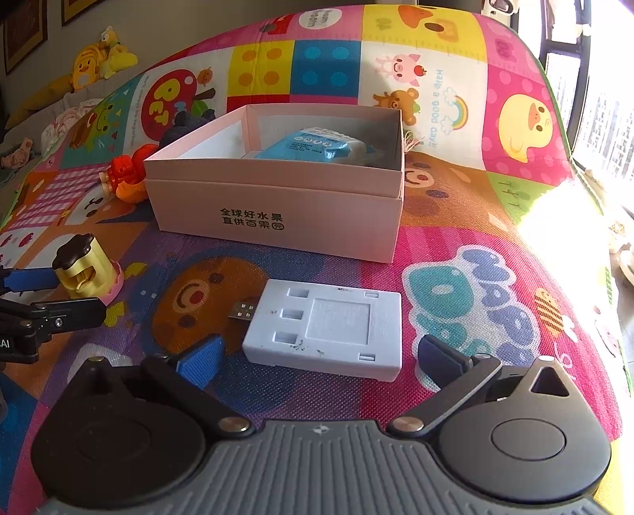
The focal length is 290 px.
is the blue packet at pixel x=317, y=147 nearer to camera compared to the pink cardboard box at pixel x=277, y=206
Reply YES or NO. NO
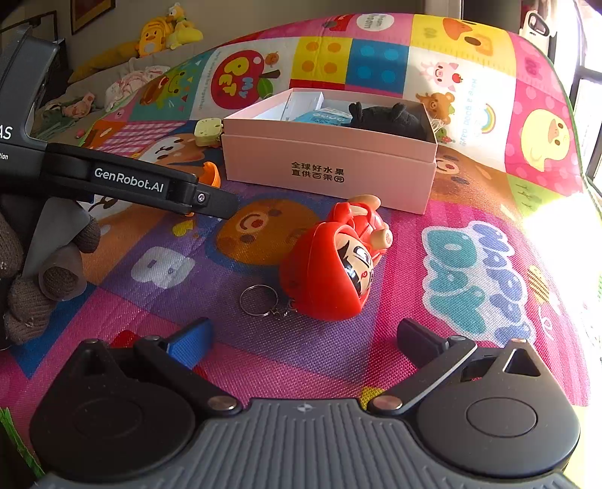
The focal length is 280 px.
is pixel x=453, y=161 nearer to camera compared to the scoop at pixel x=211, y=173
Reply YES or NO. NO
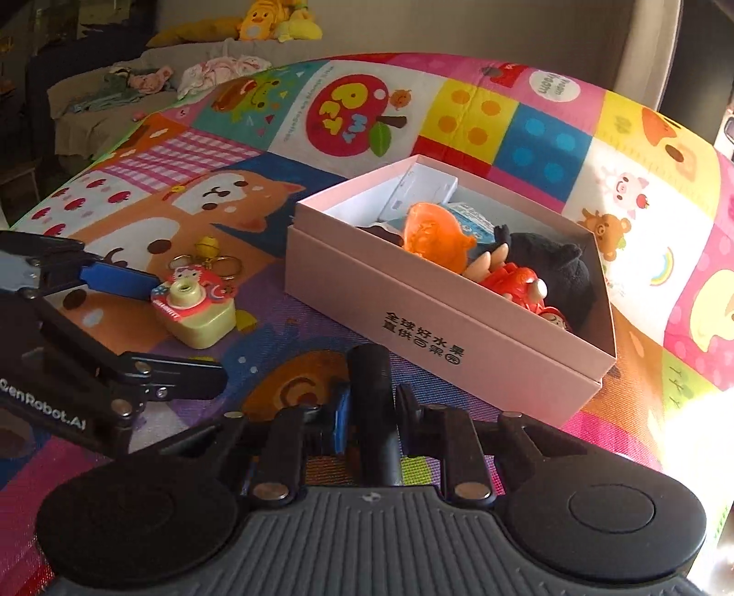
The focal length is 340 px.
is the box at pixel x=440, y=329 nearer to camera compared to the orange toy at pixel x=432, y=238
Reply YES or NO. YES
